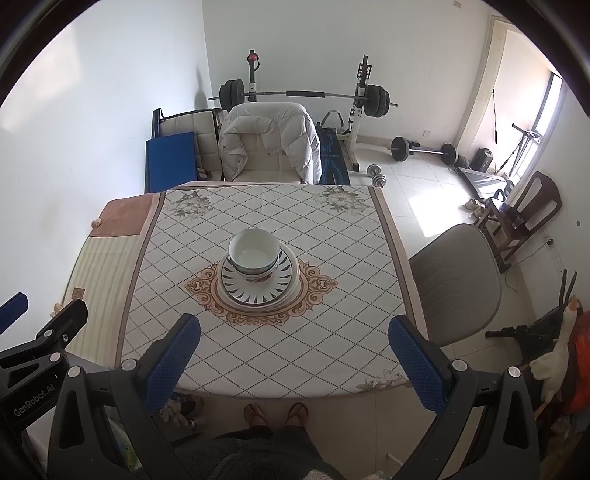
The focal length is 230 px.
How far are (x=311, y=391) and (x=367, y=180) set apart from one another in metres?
1.94

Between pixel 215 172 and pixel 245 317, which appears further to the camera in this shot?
pixel 215 172

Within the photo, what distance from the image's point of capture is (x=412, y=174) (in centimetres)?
211.1

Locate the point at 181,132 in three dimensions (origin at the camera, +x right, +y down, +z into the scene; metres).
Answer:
(-0.687, -0.731, 1.145)

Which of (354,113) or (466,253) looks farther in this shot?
(354,113)

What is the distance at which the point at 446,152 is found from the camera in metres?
2.25

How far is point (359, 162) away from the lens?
7.078ft

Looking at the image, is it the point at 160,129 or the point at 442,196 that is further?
the point at 442,196

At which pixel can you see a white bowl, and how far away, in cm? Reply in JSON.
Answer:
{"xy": [253, 253], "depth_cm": 51.9}

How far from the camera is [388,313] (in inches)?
21.81

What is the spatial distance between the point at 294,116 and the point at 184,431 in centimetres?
177.3

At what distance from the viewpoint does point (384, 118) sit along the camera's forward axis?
83.72 inches

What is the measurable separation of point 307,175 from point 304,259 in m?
0.80

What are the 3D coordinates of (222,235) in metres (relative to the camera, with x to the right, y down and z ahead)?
(-0.221, -0.050, 0.691)

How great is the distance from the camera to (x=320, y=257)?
650mm

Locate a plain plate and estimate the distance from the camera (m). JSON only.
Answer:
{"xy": [291, 294], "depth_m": 0.586}

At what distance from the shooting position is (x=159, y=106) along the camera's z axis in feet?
3.52

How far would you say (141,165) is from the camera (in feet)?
3.40

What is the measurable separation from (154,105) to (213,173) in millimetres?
641
